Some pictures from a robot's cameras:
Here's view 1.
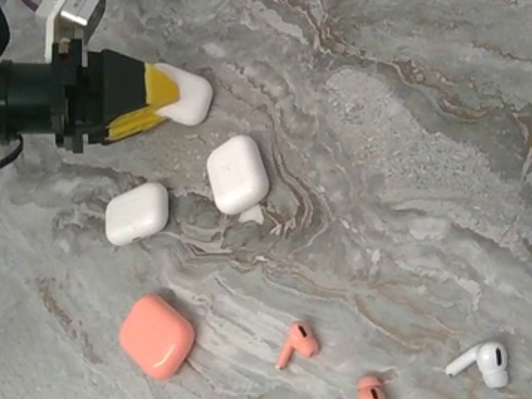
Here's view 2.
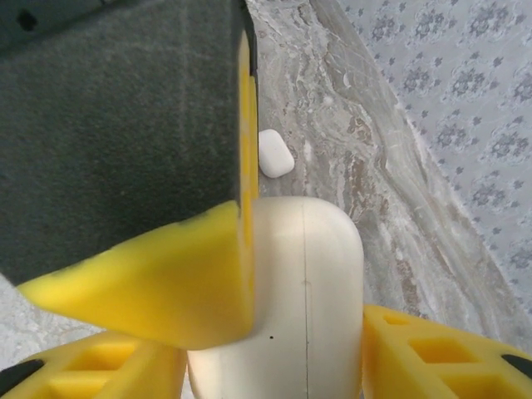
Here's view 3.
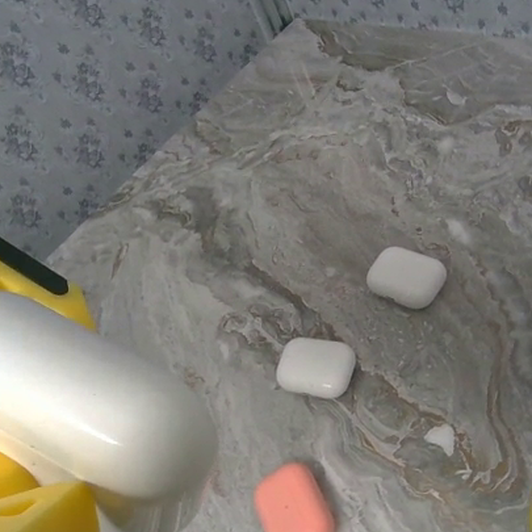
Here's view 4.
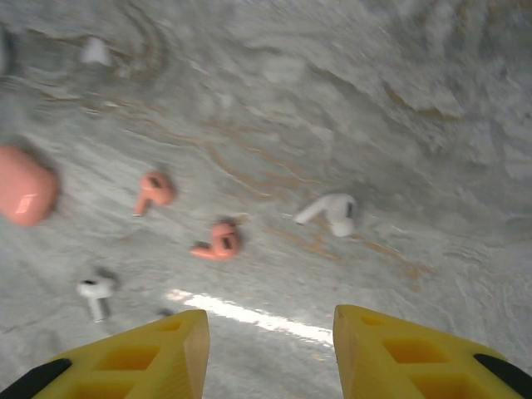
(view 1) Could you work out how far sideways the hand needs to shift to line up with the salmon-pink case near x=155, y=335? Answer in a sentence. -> The side-to-side move that centers the gripper on the salmon-pink case near x=155, y=335 is 7.5 centimetres to the left.
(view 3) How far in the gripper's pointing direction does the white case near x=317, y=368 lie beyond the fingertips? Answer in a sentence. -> For the fingertips to be even with the white case near x=317, y=368, the arm must advance 25.8 centimetres.
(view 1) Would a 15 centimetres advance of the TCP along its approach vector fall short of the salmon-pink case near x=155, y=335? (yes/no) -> yes
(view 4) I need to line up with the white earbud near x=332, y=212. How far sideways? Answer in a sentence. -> Measured sideways from the fingers, the position of the white earbud near x=332, y=212 is 3.2 centimetres to the right.
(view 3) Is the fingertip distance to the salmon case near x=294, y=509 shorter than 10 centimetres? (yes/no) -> no
